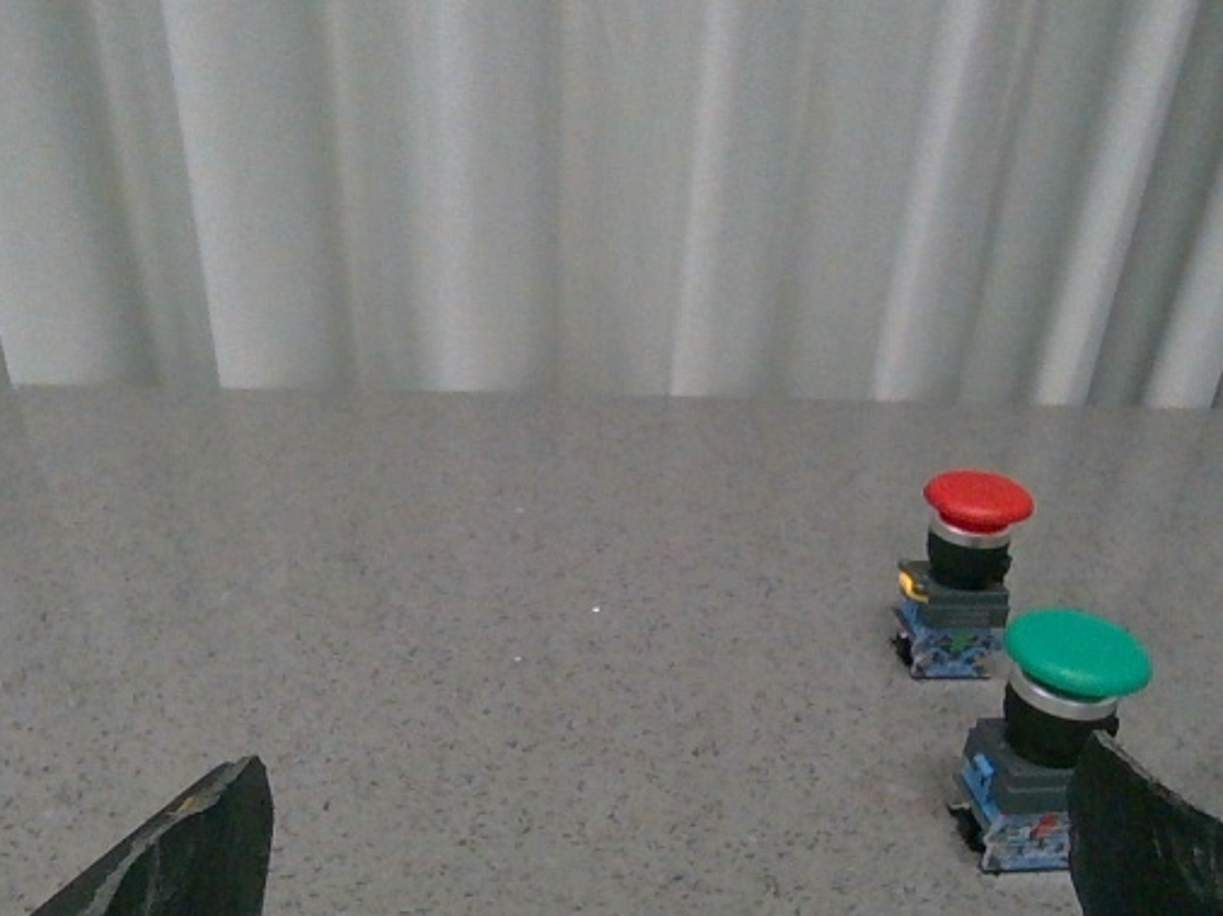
- Which vertical rule-of-thirds line is the green-capped button @ [1079, 653] farther from: left or right?
= left
- To set a cup down right next to the green-capped button @ [1079, 653], which side of the image should it go on, right or left?
= right
